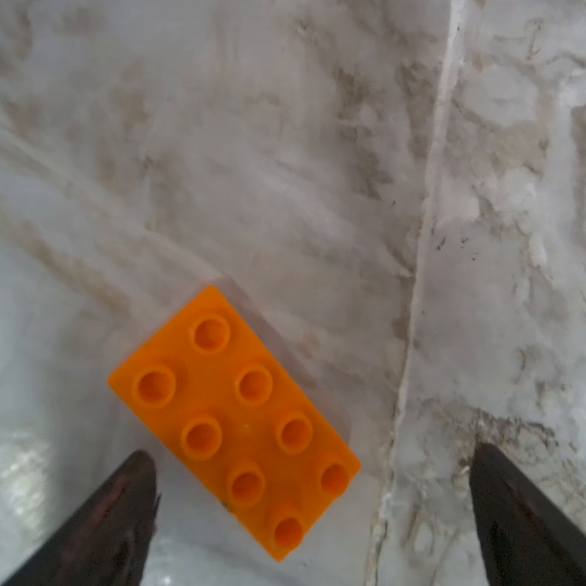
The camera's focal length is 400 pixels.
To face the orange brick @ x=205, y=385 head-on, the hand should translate 0.025 m left and 0.016 m up.
